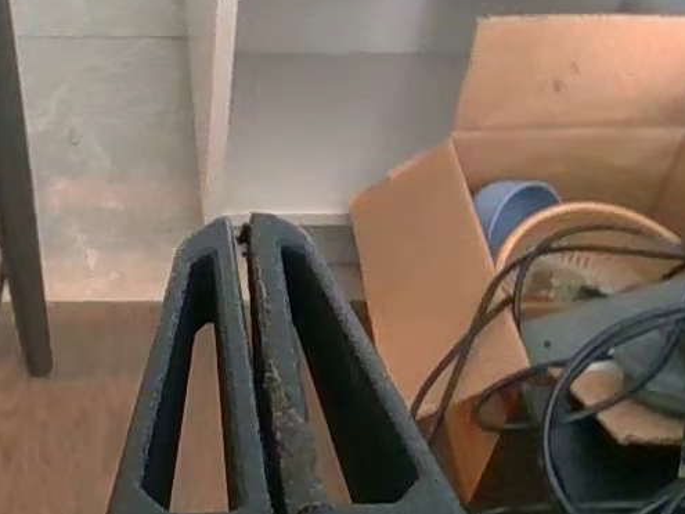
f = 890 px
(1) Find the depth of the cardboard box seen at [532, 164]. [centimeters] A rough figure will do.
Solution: About 96 centimeters
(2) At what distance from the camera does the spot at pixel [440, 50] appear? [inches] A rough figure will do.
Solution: About 48 inches
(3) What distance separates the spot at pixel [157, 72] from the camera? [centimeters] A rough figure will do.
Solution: About 134 centimeters
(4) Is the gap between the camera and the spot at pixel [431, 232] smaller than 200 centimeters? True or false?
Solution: True
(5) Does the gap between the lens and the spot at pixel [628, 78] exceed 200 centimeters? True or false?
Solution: False
